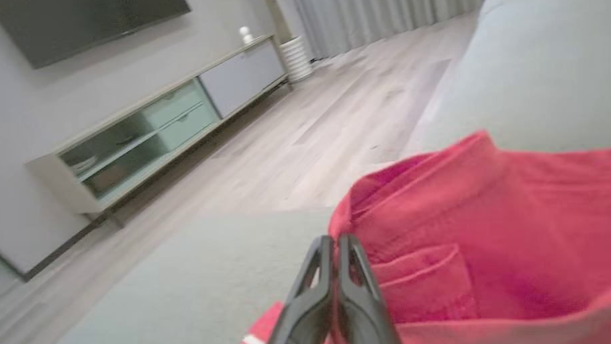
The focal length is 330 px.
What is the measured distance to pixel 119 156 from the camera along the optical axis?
1.944 m

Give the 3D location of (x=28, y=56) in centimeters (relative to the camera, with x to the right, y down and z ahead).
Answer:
(-138.1, -57.0, 179.6)

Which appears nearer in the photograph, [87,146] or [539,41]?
[539,41]

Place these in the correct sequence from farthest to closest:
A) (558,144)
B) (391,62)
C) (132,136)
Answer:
(391,62) > (132,136) > (558,144)

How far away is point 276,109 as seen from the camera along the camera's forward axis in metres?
2.761

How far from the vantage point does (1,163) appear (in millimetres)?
1702

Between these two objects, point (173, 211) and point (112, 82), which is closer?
point (173, 211)

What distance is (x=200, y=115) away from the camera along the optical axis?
2.318 m

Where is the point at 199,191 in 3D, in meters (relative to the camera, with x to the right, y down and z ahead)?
(-0.585, 0.110, 1.877)

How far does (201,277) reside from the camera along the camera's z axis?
424mm

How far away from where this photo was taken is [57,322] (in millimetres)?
1285

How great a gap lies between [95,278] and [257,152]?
103.1 centimetres

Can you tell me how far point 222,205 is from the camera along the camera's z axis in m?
1.572

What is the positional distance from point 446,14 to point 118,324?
3508mm

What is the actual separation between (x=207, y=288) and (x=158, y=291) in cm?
9.3

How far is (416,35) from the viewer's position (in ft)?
9.845

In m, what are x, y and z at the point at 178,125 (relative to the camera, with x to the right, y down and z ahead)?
(-0.787, -0.282, 2.180)

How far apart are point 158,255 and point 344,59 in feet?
10.478

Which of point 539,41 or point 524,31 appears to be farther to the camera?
point 524,31

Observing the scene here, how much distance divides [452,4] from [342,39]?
113.9cm

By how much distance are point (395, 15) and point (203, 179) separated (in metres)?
2.522

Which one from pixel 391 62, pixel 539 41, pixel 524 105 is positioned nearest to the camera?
pixel 524 105

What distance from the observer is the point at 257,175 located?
172.9 cm
